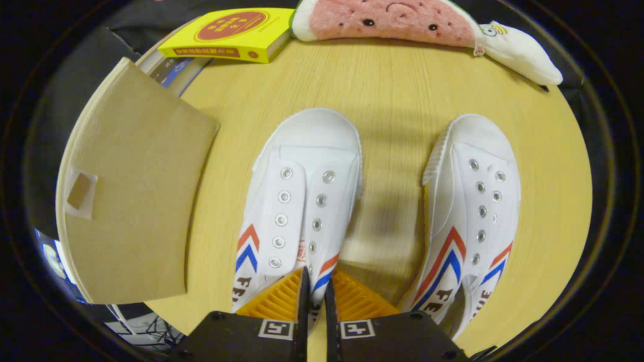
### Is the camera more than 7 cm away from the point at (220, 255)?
yes

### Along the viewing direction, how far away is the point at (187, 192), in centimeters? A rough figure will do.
18 cm

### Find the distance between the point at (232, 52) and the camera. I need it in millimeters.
215 mm

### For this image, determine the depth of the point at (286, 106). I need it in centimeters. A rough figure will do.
21 cm

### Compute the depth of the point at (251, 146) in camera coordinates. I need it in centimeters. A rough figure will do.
20 cm

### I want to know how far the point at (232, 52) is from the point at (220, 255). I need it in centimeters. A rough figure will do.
32 cm

